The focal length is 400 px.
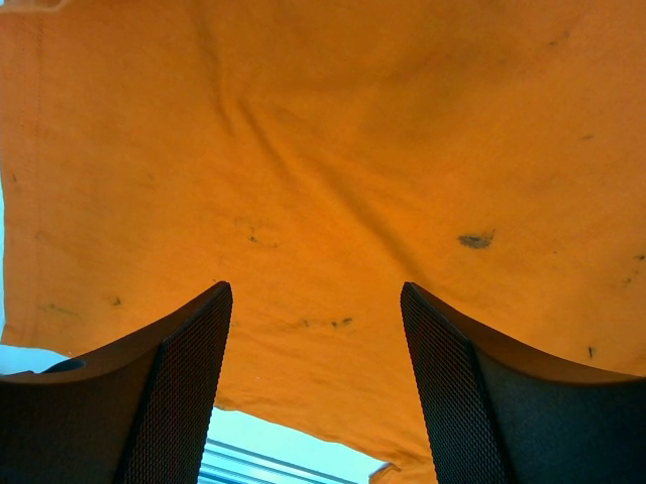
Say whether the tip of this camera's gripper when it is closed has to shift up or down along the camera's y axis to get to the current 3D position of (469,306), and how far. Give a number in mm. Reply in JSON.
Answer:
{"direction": "down", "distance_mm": 25}

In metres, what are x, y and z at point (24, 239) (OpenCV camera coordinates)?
(-0.199, -0.003, 0.260)

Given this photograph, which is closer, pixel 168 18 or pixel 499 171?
pixel 168 18

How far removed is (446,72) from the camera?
0.193 m

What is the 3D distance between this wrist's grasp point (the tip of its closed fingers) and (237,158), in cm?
10.9

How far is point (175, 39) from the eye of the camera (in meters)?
0.189

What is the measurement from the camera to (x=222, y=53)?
192mm

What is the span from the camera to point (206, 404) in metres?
0.118

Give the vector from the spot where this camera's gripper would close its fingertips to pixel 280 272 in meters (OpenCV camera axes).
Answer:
(-0.026, 0.001, 0.119)

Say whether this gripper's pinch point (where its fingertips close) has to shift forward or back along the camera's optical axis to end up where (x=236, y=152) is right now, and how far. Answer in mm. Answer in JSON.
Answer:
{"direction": "forward", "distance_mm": 72}

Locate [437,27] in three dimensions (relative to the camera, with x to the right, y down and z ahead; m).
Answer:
(0.053, -0.100, 0.182)

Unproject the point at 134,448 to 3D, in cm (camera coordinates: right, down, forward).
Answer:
(-3.5, 3.8, 7.3)

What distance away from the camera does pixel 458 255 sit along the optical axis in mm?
254

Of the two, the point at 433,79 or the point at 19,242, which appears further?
the point at 19,242

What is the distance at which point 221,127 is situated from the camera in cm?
21.3

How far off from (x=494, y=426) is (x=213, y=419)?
35.6 cm

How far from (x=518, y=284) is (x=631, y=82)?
0.131m

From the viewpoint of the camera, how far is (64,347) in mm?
322

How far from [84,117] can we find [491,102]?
0.706ft

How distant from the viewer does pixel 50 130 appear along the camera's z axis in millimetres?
217

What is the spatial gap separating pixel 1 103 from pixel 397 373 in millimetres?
316

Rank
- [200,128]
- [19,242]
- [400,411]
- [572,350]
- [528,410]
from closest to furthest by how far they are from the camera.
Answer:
1. [528,410]
2. [200,128]
3. [19,242]
4. [572,350]
5. [400,411]

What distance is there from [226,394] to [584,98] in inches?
13.25

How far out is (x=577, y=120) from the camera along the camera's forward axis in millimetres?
203

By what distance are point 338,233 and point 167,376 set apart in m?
0.171

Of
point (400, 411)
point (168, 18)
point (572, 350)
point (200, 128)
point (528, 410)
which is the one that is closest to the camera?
point (528, 410)

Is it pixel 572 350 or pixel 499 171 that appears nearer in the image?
pixel 499 171
